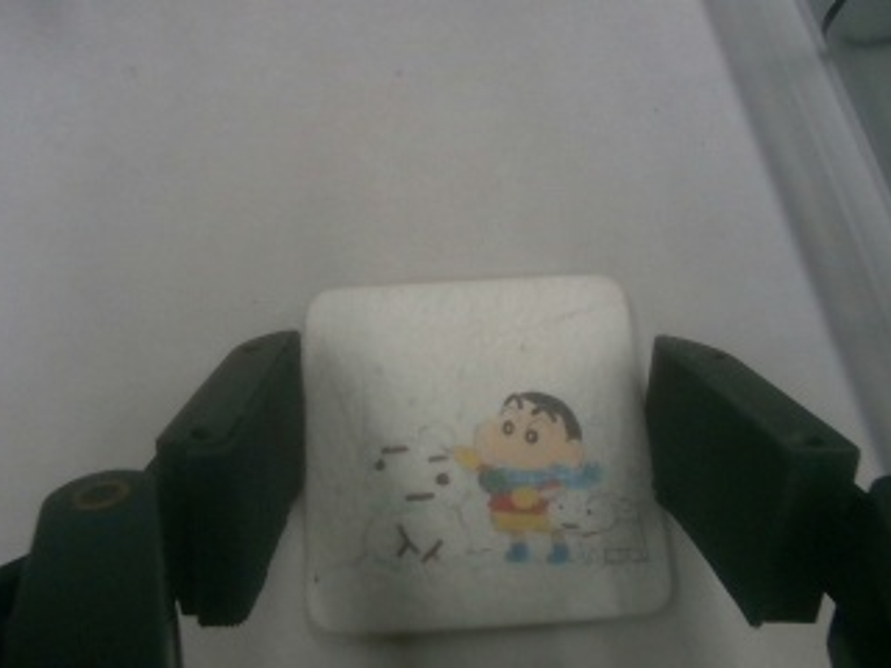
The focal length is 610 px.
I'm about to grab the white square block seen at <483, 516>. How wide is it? About 0.05 m
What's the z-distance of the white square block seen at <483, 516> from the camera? About 0.08 m
